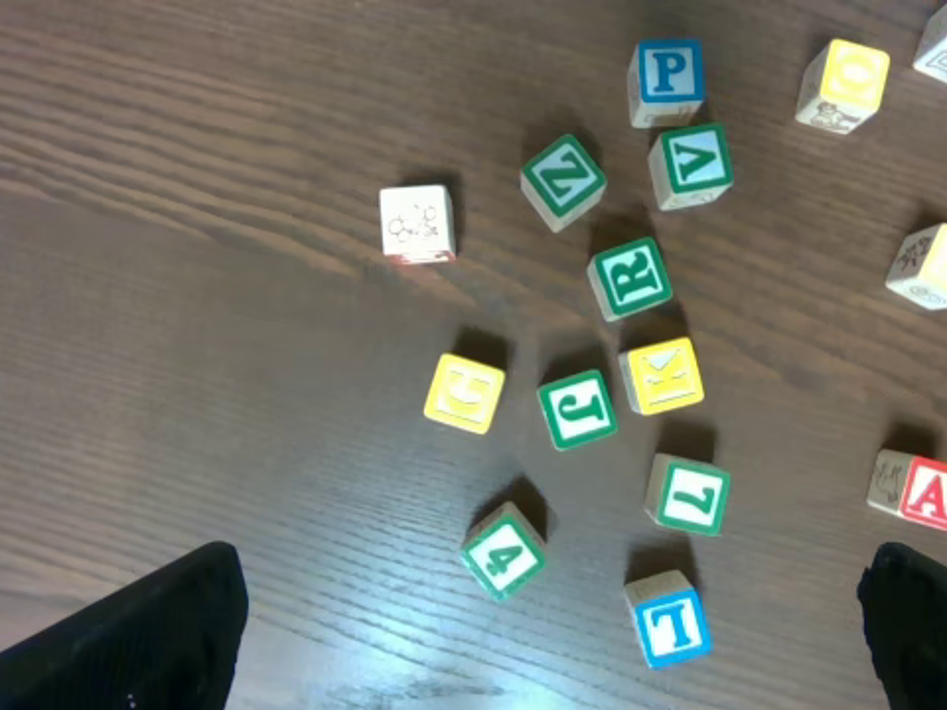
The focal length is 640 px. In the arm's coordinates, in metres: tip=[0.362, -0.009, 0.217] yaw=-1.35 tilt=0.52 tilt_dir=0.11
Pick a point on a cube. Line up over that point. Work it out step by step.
Cube: pixel (665, 604)
Where the gripper would land: (519, 450)
Error right in the image: about 0.066 m
Error up in the image: about -0.067 m
Image right, in the arm's axes = (cos(yaw), sin(yaw)) = (cos(-1.35), sin(-1.35)) = (0.219, -0.976)
Image up, in the arm's axes = (-sin(yaw), cos(yaw)) = (0.976, 0.219)
Move = error right * image right + error up * image up = 0.066 * (0.219, -0.976) + (-0.067) * (0.976, 0.219) = (-0.051, -0.079) m
New position = tip + move = (0.362, -0.009) + (-0.051, -0.079) = (0.311, -0.088) m
Distance to move = sqrt((-0.051)^2 + (-0.079)^2) = 0.094 m
Lined up to begin with (within 0.02 m)? 0.094 >= 0.02, so no
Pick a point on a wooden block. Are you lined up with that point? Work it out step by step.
Wooden block: pixel (502, 549)
Where the gripper would land: (519, 450)
Error right in the image: about -0.008 m
Error up in the image: about -0.041 m
Image right, in the arm's axes = (cos(yaw), sin(yaw)) = (cos(-1.35), sin(-1.35)) = (0.219, -0.976)
Image up, in the arm's axes = (-sin(yaw), cos(yaw)) = (0.976, 0.219)
Move = error right * image right + error up * image up = -0.008 * (0.219, -0.976) + (-0.041) * (0.976, 0.219) = (-0.042, -0.001) m
New position = tip + move = (0.362, -0.009) + (-0.042, -0.001) = (0.320, -0.010) m
Distance to move = sqrt((-0.042)^2 + (-0.001)^2) = 0.042 m
Lined up (within 0.02 m)? 0.042 >= 0.02, so no
